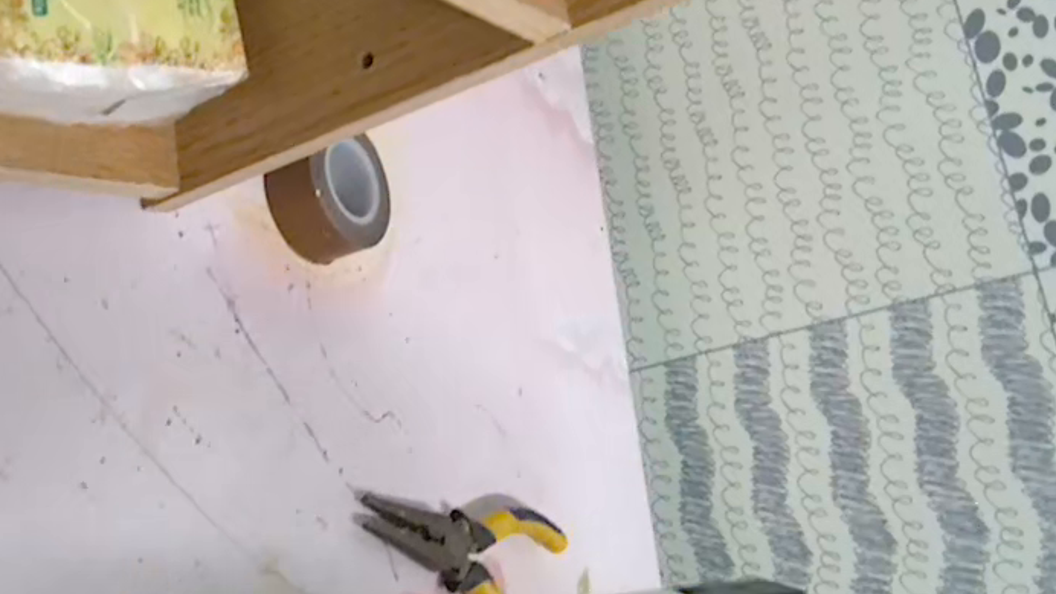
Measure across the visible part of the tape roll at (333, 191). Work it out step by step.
Actual size ≈ 5.4 cm
Edges: (278, 227), (387, 181)
Apparent size = √((387 - 278)² + (227 - 181)²) = 118 px
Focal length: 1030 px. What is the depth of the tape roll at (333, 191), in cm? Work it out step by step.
Depth = focal length × actual size / apparent size = 1030 × 5.4 / 118 = 47.1 cm
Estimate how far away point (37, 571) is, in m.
0.301
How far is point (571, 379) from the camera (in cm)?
64.2
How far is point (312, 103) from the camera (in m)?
0.335
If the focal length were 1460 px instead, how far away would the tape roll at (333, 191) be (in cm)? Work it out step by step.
Depth = focal length × actual size / apparent size = 1460 × 5.4 / 118 = 66.8 cm
